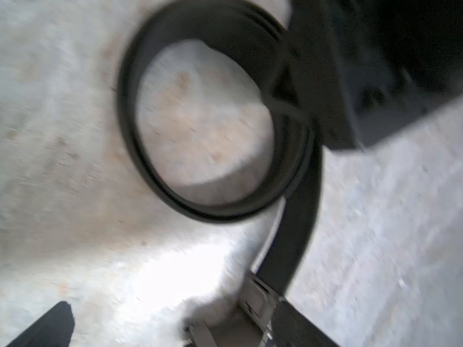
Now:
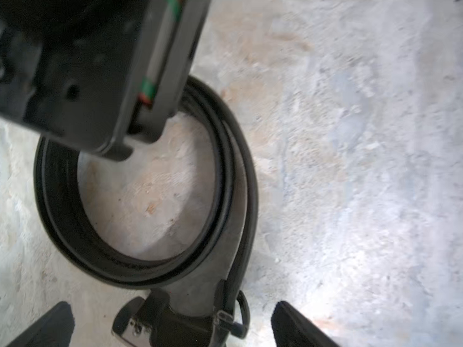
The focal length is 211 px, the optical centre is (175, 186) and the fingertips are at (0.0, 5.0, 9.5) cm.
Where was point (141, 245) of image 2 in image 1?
[190, 180]
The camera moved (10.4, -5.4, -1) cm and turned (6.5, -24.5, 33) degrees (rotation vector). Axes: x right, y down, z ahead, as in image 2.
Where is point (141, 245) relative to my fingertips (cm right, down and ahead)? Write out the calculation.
Match in image 1: (190, 180)
Lens distortion: small
Without the rotation = (190, 180) rotated by (-6.5, 24.5, -33) degrees = (285, 168)
Parallax in x = 285 - 141 = 144 px
Pixels from centre = 285 - 175 = 110 px
Depth = (focal length × move right - pixels from centre × move ahead) / parallax = (211 × 10.4 - 110 × (-1)) / 144 = (2194.4 - (-110)) / 144 = 2304.4 / 144 = 16.0 cm
Right of the camera ≈ -2.6 cm
Down from the camera ≈ 4.2 cm
Offset = (right, down, depth) - fingertips = (-2.6, 4.2, 16.0) - (0.0, 5.0, 9.5) = (-2.6, -0.8, 6.5) cm
Between the fingers? no
